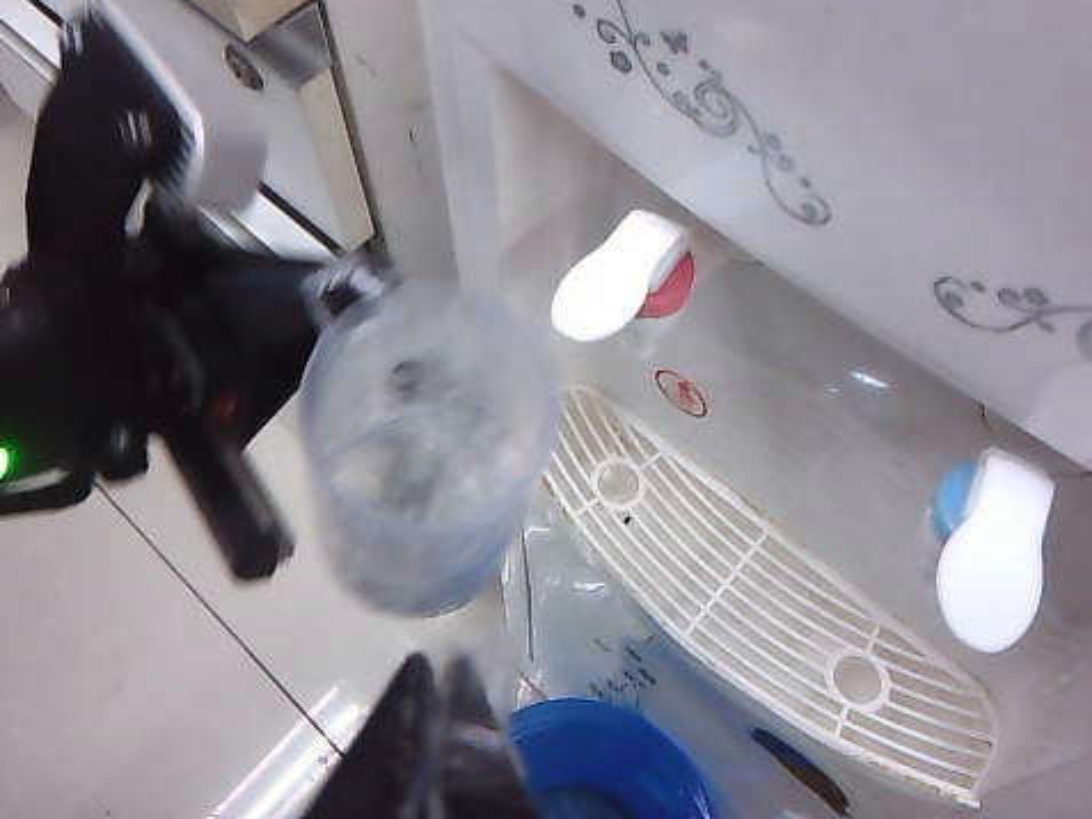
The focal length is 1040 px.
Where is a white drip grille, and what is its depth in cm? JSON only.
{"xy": [733, 591], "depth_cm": 42.9}
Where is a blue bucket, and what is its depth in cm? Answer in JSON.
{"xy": [596, 760], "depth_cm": 80.0}
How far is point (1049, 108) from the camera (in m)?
0.17
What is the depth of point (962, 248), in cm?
19.8
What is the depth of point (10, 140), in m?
1.47
